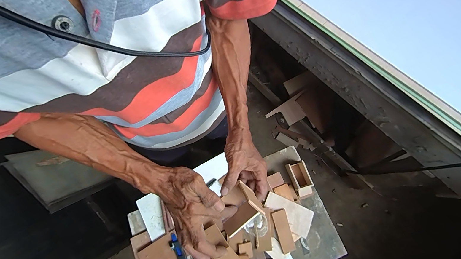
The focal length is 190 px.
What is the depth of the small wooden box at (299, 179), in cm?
59.7
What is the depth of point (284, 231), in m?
0.549
